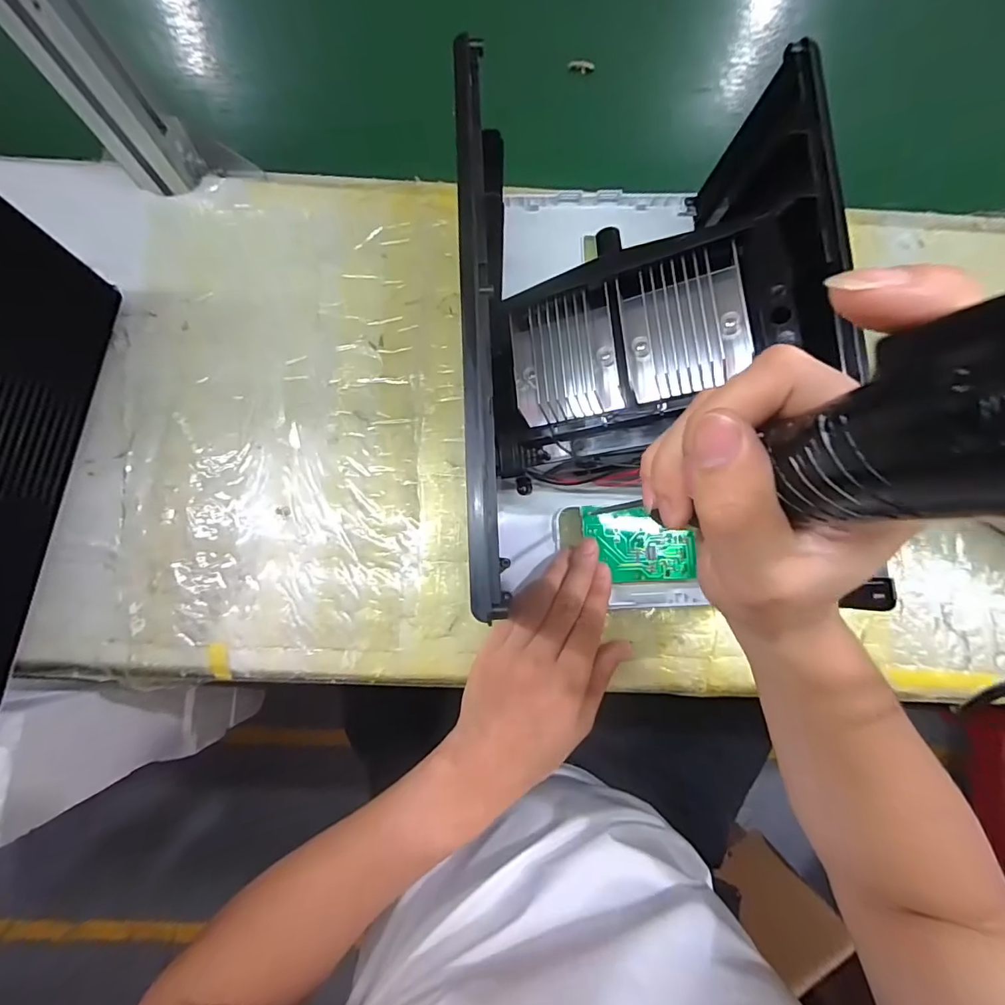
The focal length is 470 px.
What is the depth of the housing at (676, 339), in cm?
32.2
